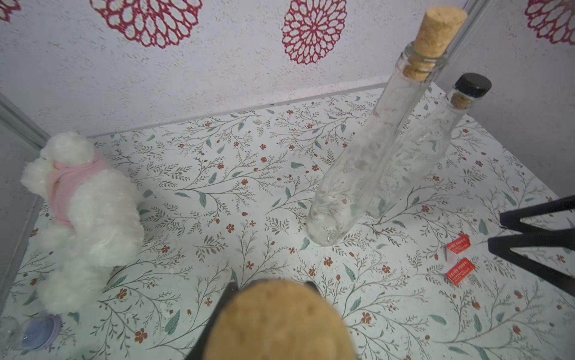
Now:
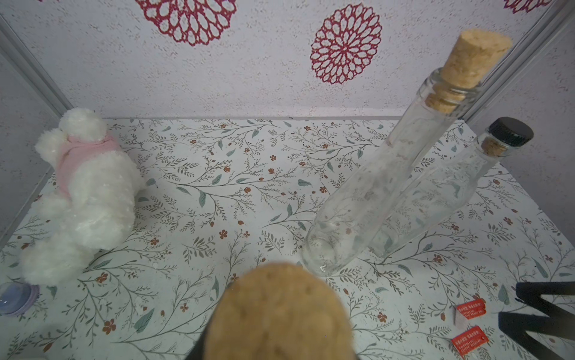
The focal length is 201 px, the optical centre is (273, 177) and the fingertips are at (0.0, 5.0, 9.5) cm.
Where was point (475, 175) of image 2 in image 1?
[448, 128]
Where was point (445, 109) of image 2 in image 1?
[420, 77]
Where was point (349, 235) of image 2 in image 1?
[346, 204]
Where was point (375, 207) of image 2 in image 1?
[366, 174]
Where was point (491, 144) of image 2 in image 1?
[458, 99]
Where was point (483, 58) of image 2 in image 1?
[447, 30]
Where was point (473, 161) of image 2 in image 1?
[445, 116]
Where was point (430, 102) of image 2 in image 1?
[407, 72]
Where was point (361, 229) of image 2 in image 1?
[356, 196]
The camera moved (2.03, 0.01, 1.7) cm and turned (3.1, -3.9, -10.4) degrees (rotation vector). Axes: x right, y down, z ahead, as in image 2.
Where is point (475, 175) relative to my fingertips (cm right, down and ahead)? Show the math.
In image 1: (448, 128)
Lens distortion: small
Without the rotation = (448, 128) rotated by (-3.1, 3.9, 10.4) degrees = (478, 172)
Parallax in x = 478 - 475 = 3 px, too small to triangulate
Depth ≈ 22.5 cm
Right of the camera = (x - centre x) * depth / focal length = (475 - 273) * 22.5 / 201 = 22.6 cm
Down from the camera = (y - centre y) * depth / focal length = (175 - 177) * 22.5 / 201 = -0.2 cm
From the fingertips = (right, down, depth) - fingertips = (22.6, -0.2, 22.5) - (0.0, 5.0, 9.5) = (22.6, -5.2, 13.0) cm
Would the fingertips close on that exact spot? no
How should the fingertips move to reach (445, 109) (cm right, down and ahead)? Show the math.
In image 1: (420, 77)
Lens distortion: small
Without the rotation = (420, 77) rotated by (-3.1, 3.9, 10.4) degrees = (454, 115)
Parallax in x = 454 - 445 = 9 px, too small to triangulate
Depth ≈ 12.5 cm
Right of the camera ≈ 10.8 cm
Down from the camera ≈ -4.0 cm
From the fingertips = (right, down, depth) - fingertips = (10.8, -4.0, 12.5) - (0.0, 5.0, 9.5) = (10.8, -9.0, 3.0) cm
Would the fingertips close on that exact spot? no
